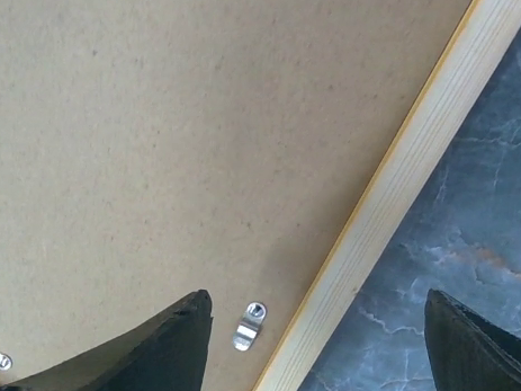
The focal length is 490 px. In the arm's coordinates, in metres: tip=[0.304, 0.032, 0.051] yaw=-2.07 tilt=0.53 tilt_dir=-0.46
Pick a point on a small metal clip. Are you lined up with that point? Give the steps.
Small metal clip: pixel (251, 321)
Spot straight below the gripper: (320, 253)
Gap right in the picture ~ -0.028 m
Gap up in the picture ~ -0.031 m
Picture right, in the arm's axes = (cos(yaw), sin(yaw)) = (cos(-2.07), sin(-2.07)) = (-0.479, -0.878)
Picture up, in the arm's axes = (-sin(yaw), cos(yaw)) = (0.878, -0.479)
Move = gap right * picture right + gap up * picture up = -0.028 * (-0.479, -0.878) + (-0.031) * (0.878, -0.479) = (-0.014, 0.039) m
New position = tip + move = (0.304, 0.032) + (-0.014, 0.039) = (0.290, 0.071) m
Length of the move = sqrt((-0.014)**2 + 0.039**2) = 0.041 m
Lined up (within 0.02 m)? 0.041 >= 0.02, so no
